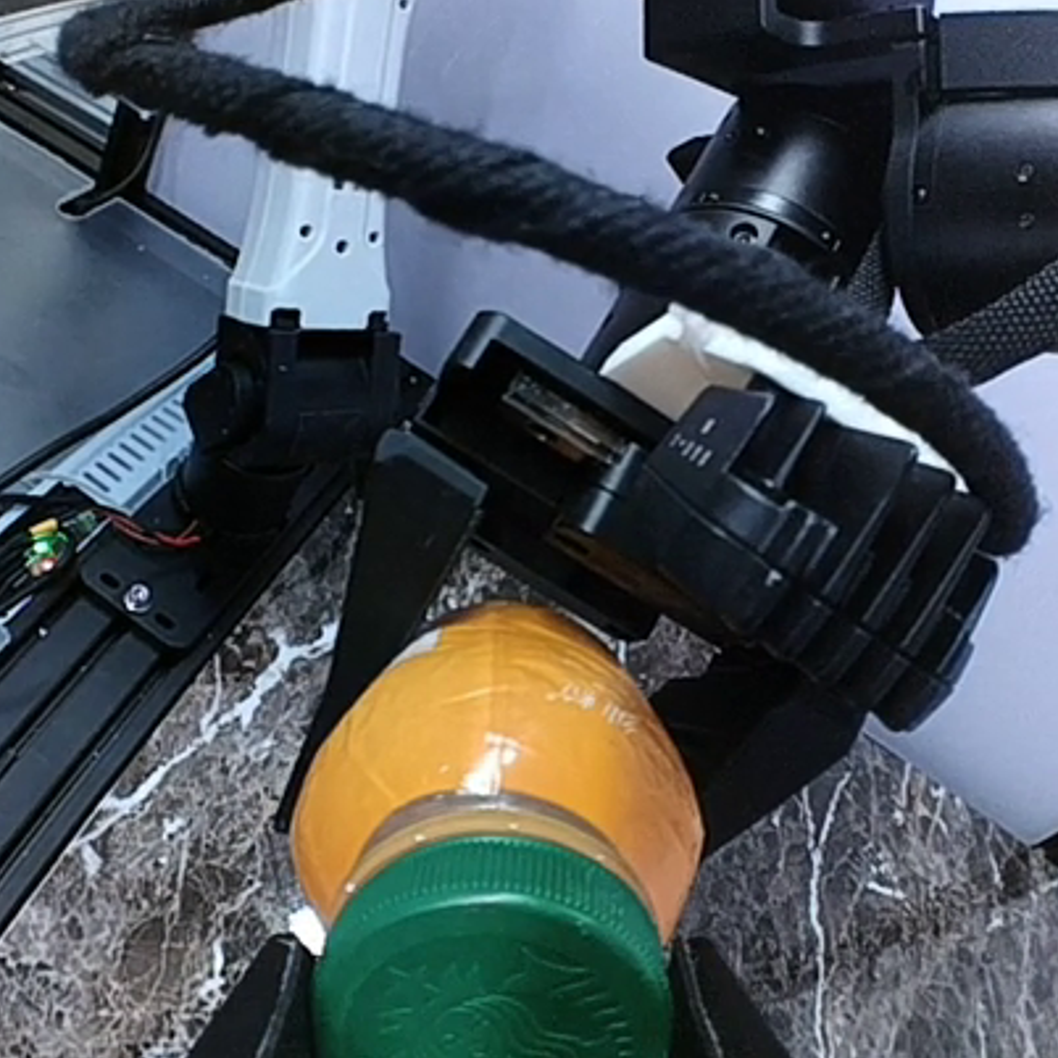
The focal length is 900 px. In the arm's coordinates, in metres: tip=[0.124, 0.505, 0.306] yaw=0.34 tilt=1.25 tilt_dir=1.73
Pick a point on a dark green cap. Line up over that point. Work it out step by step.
Dark green cap: at (490, 993)
Where the gripper would land: (488, 981)
Gap right in the picture ≈ -0.008 m
Gap up in the picture ≈ -0.006 m
Picture right, in the arm's axes = (cos(yaw), sin(yaw)) = (cos(0.34), sin(0.34)) = (0.943, 0.333)
Picture up, in the arm's axes = (-sin(yaw), cos(yaw)) = (-0.333, 0.943)
Move = gap right × picture right + gap up × picture up = -0.008 × (0.943, 0.333) + (-0.006) × (-0.333, 0.943) = (-0.006, -0.008) m
Target = tip + move = (0.124, 0.505) + (-0.006, -0.008) = (0.118, 0.497) m
Length of the move = √((-0.006)² + (-0.008)²) = 0.010 m
Already lined up (within 0.02 m)? 0.010 < 0.02, so yes
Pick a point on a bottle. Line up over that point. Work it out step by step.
Bottle: at (501, 830)
Where the gripper would land: (488, 981)
Gap right in the picture ≈ -0.008 m
Gap up in the picture ≈ 0.011 m
Picture right, in the arm's axes = (cos(yaw), sin(yaw)) = (cos(0.34), sin(0.34)) = (0.943, 0.333)
Picture up, in the arm's axes = (-sin(yaw), cos(yaw)) = (-0.333, 0.943)
Move = gap right × picture right + gap up × picture up = -0.008 × (0.943, 0.333) + 0.011 × (-0.333, 0.943) = (-0.011, 0.008) m
Target = tip + move = (0.124, 0.505) + (-0.011, 0.008) = (0.113, 0.513) m
Length of the move = √((-0.011)² + 0.008²) = 0.014 m
Already lined up (within 0.02 m)? 0.014 < 0.02, so yes
